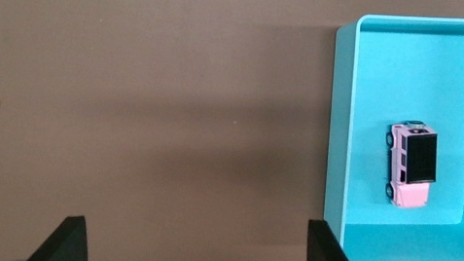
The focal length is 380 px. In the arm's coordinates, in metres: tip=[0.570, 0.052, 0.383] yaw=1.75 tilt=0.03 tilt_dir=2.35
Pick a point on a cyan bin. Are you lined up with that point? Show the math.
Cyan bin: at (344, 139)
Spot straight below the gripper: (208, 107)
Gap right in the image ≈ 0.174 m
Gap up in the image ≈ -0.034 m
Image right, in the arm's axes = (cos(yaw), sin(yaw)) = (cos(1.75), sin(1.75)) = (-0.178, 0.984)
Image up, in the arm's axes = (-sin(yaw), cos(yaw)) = (-0.984, -0.178)
Move = gap right × image right + gap up × image up = 0.174 × (-0.178, 0.984) + (-0.034) × (-0.984, -0.178) = (0.002, 0.177) m
Target = tip + move = (0.570, 0.052) + (0.002, 0.177) = (0.572, 0.229) m
Distance to move = √(0.002² + 0.177²) = 0.177 m
Lined up (within 0.02 m)? 0.177 ≥ 0.02, so no
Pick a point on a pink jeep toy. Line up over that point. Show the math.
Pink jeep toy: at (411, 165)
Spot straight below the gripper: (208, 107)
Gap right in the image ≈ 0.282 m
Gap up in the image ≈ -0.078 m
Image right, in the arm's axes = (cos(yaw), sin(yaw)) = (cos(1.75), sin(1.75)) = (-0.178, 0.984)
Image up, in the arm's axes = (-sin(yaw), cos(yaw)) = (-0.984, -0.178)
Move = gap right × image right + gap up × image up = 0.282 × (-0.178, 0.984) + (-0.078) × (-0.984, -0.178) = (0.027, 0.291) m
Target = tip + move = (0.570, 0.052) + (0.027, 0.291) = (0.597, 0.343) m
Distance to move = √(0.027² + 0.291²) = 0.292 m
Already lined up (within 0.02 m)? 0.292 ≥ 0.02, so no
